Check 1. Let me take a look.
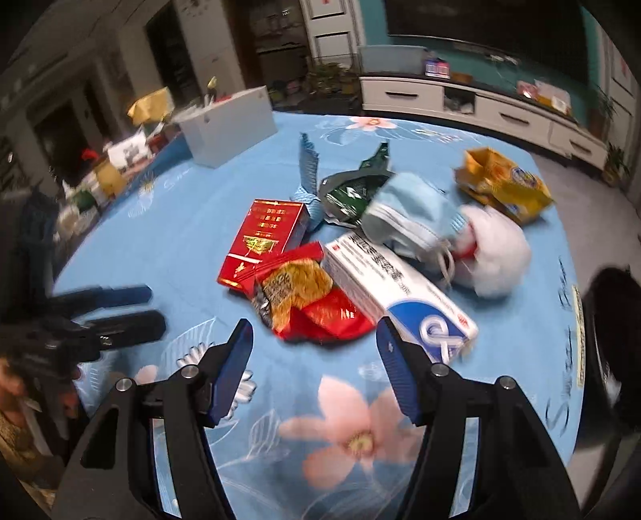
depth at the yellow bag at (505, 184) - 175 mm
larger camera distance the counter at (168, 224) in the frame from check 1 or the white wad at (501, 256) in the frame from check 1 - the counter
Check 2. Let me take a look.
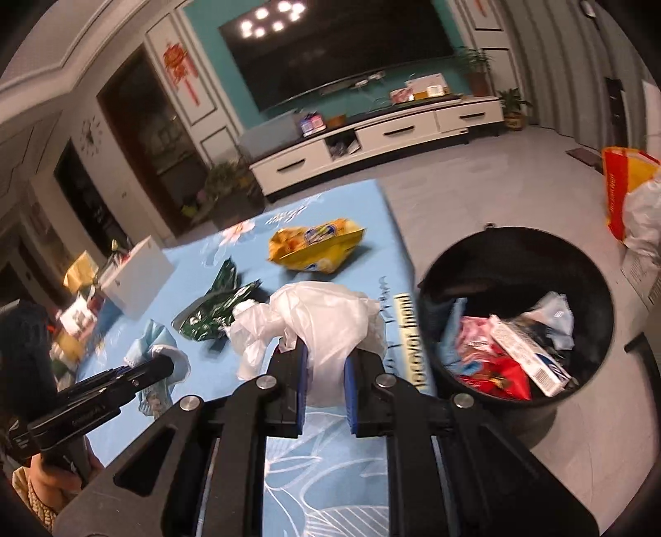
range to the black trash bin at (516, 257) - 255 mm
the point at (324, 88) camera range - 1631 mm
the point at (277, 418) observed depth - 66 mm
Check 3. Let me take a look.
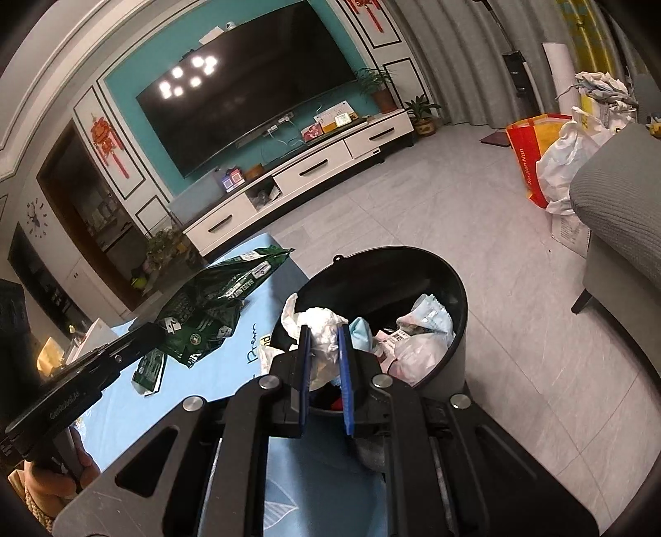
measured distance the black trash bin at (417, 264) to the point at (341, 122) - 1928 mm
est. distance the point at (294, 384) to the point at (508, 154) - 1728 mm
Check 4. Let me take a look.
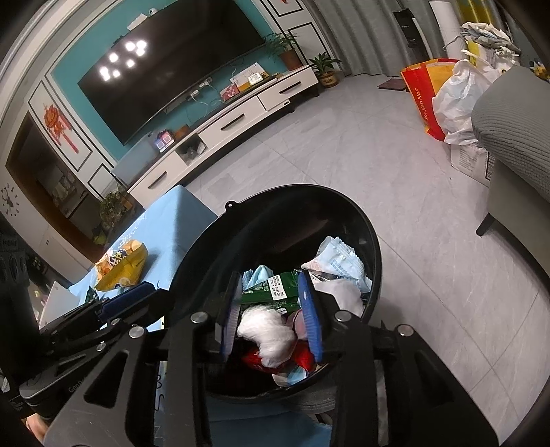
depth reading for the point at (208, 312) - 81 mm
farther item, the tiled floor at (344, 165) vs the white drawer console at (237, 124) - the white drawer console
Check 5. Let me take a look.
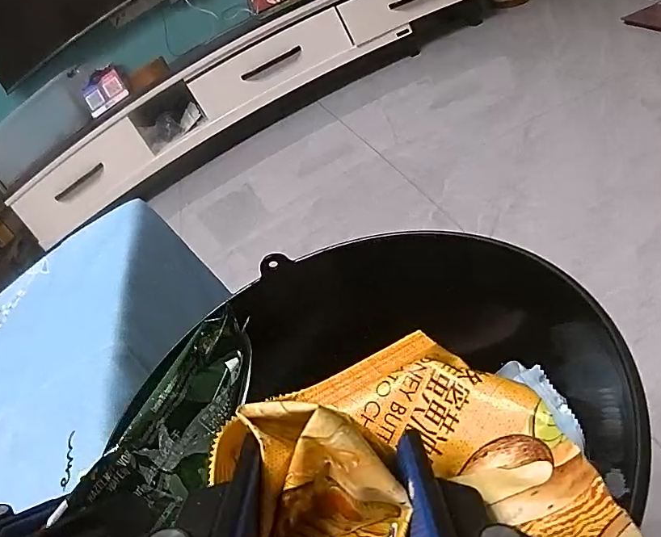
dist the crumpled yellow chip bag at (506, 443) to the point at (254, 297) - 160 mm
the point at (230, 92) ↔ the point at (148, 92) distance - 296 mm
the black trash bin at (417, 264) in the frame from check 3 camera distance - 299 mm
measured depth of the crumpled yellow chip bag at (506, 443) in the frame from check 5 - 115 mm
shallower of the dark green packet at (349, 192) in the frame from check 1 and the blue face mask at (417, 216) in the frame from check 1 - the blue face mask
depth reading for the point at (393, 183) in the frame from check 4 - 690 mm
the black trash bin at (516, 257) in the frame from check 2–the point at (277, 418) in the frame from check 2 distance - 322 mm
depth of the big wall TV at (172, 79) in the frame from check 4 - 1434 mm
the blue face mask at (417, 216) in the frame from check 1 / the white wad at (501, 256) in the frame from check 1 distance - 67 mm
